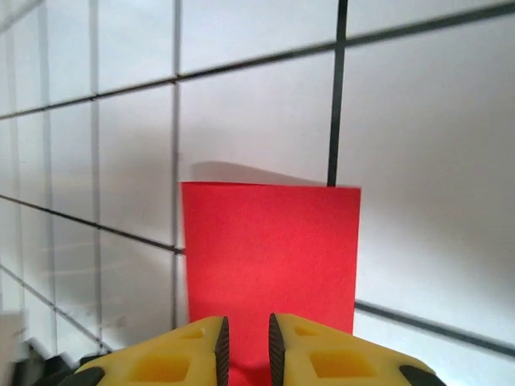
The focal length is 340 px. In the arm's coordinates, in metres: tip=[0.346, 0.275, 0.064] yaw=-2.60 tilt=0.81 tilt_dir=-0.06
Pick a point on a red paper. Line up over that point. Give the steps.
Red paper: pixel (271, 249)
Where the gripper would land: (340, 287)
Error right in the picture ≈ -0.033 m
Error up in the picture ≈ 0.014 m
Picture right, in the arm's axes = (cos(yaw), sin(yaw)) = (cos(-2.60), sin(-2.60)) = (-0.857, -0.516)
Picture up, in the arm's axes = (-sin(yaw), cos(yaw)) = (0.516, -0.857)
Move = error right · picture right + error up · picture up = -0.033 · (-0.857, -0.516) + 0.014 · (0.516, -0.857) = (0.036, 0.005) m
Goal = tip + move = (0.346, 0.275) + (0.036, 0.005) = (0.382, 0.280) m
Length of the move = √(0.036² + 0.005²) = 0.036 m
Lined up to begin with (within 0.02 m)? 0.036 ≥ 0.02, so no
